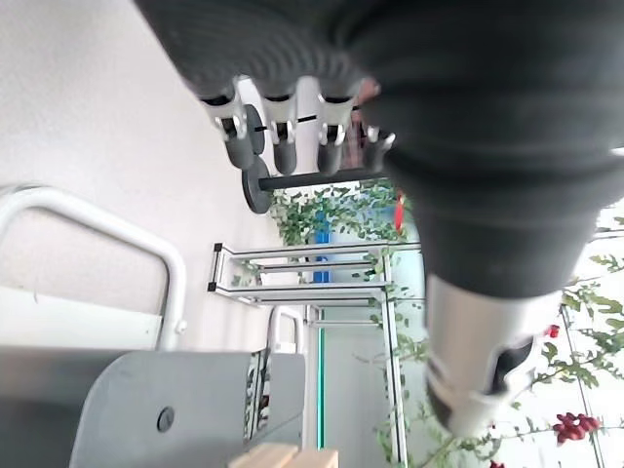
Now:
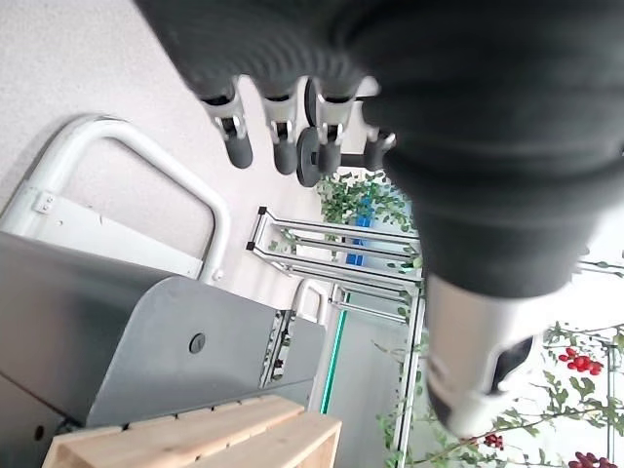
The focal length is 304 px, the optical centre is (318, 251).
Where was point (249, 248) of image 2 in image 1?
[210, 289]
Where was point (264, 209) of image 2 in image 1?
[220, 245]
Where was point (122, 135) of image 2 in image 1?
[47, 201]
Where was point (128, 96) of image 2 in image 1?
[47, 159]
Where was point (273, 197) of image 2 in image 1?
[227, 231]
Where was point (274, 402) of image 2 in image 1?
[264, 452]
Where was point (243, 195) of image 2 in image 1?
[194, 237]
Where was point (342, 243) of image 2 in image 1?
[306, 262]
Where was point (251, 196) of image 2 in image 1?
[202, 236]
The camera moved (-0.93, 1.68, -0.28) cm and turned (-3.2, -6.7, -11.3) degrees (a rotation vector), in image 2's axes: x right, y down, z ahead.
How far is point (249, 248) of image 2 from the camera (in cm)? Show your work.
Match in image 1: (210, 289)
Lens distortion: small
With the camera's turn undone = (210, 289) rotated by (3.2, 6.7, 11.3) degrees = (245, 253)
Shift in y = 253 - 248 = 5 px, too small to triangulate
Depth by eye ≈ 102.1 cm
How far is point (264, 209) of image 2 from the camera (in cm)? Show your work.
Match in image 1: (220, 245)
Lens distortion: small
With the camera's turn undone = (220, 245) rotated by (3.2, 6.7, 11.3) degrees = (262, 213)
Shift in y = 213 - 209 = 4 px, too small to triangulate
Depth by eye ≈ 108.0 cm
